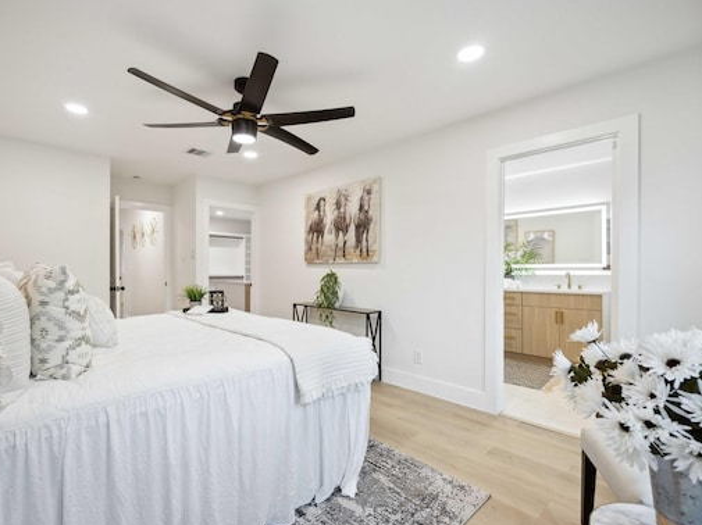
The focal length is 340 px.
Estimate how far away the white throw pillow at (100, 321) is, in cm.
167.7
